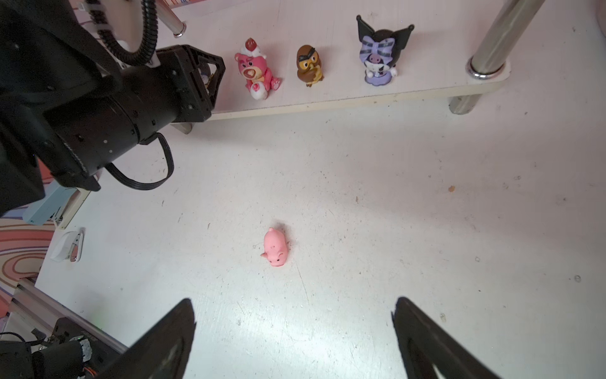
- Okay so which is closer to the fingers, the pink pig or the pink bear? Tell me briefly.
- Should be the pink pig.
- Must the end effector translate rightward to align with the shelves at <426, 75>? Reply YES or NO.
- YES
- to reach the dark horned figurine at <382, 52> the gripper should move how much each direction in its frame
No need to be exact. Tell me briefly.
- Roughly 3 in right, 4 in up and 7 in forward.
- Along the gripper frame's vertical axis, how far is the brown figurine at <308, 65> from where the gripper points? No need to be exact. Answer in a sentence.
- The gripper's vertical error to the brown figurine at <308, 65>, expressed in its own frame, is 4 in up.
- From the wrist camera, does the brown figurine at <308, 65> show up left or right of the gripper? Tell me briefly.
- Right.
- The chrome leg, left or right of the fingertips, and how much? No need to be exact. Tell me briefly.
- Looks like 7 in right.
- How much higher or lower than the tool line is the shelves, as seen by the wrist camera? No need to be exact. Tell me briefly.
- Should be 3 in up.
